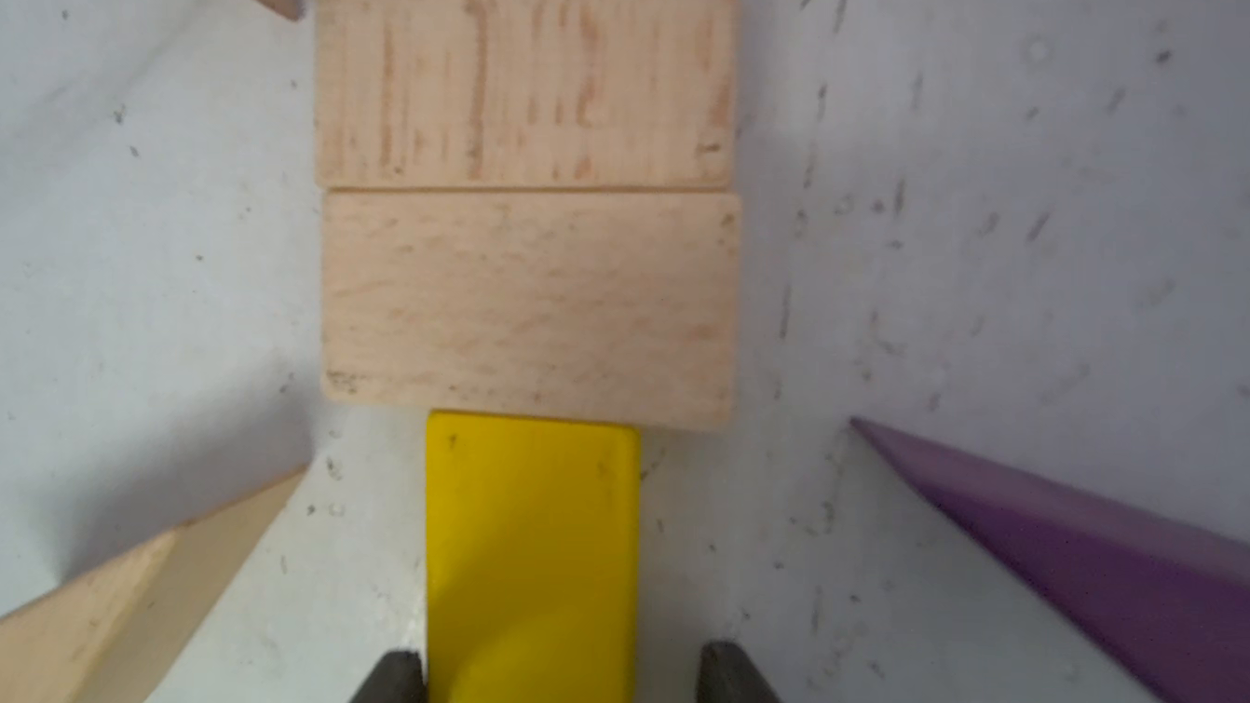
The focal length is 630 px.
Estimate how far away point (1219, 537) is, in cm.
7.5
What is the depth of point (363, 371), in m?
0.10
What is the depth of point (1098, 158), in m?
0.09
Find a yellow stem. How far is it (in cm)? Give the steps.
Pixel: (531, 555)
Edges: (424, 654), (634, 656)
Size in pixels = sqrt((634 - 424)**2 + (656 - 654)**2) = 210 px
Real size ~ 3.1 cm
Distance = focal length * real size / size in pixels = 630 * 3.1 / 210 = 9.3 cm
